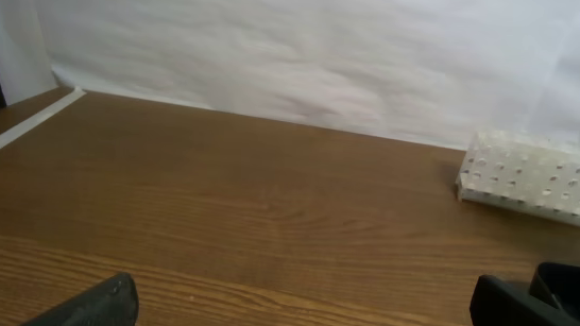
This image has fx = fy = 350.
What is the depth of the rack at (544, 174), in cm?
45.9
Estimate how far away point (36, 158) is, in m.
0.446
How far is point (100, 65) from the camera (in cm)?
64.9
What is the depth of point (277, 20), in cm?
56.0
